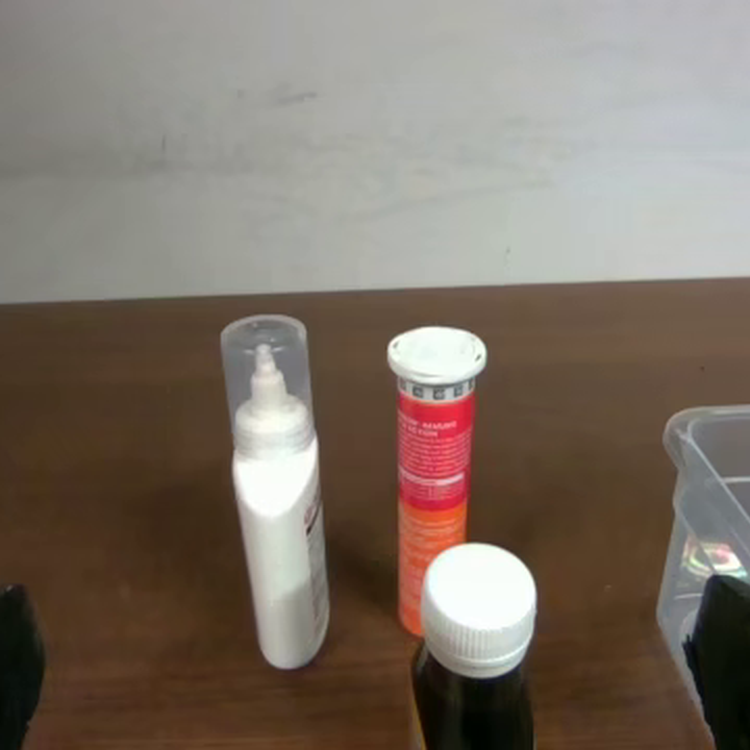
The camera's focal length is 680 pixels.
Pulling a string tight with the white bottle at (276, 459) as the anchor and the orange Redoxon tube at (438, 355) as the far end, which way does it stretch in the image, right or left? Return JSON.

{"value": "right"}

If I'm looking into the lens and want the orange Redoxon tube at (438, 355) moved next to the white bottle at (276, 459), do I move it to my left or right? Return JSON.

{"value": "right"}

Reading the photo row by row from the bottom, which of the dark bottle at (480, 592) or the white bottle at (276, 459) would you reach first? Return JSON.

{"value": "the dark bottle"}

